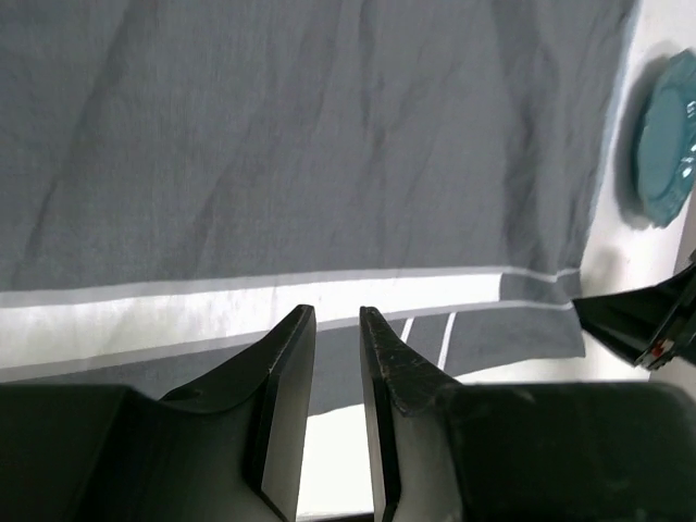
line length the surface at x=464, y=139 to the surface at x=227, y=344 = 0.222 metres.
the surface at x=226, y=481 distance to camera = 0.062 metres.
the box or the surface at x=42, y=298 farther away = No box in this image.
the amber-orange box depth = Not visible.
plate in frame = Yes.
